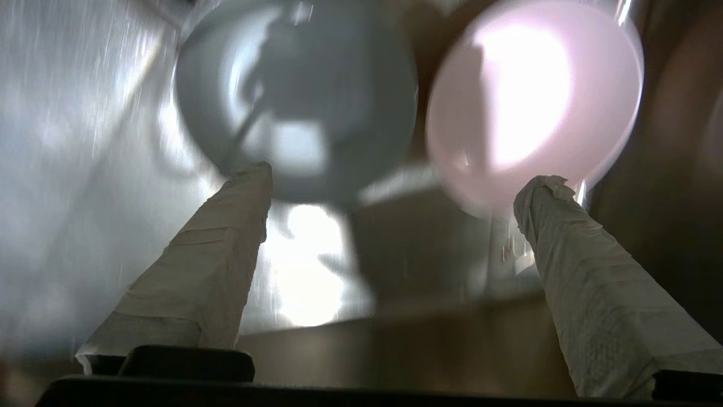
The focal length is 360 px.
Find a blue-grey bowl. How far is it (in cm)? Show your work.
Location: (299, 102)
Endpoints: (178, 102), (416, 102)
Size in the image = 416 - 178 = 238 px
Physical size ≈ 15.2 cm
Distance from the camera = focal length * physical size / size in the image = 360 * 15.2 / 238 = 23.0 cm
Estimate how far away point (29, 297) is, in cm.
26.2
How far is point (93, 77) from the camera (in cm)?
21.0
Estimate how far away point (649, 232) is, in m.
0.25
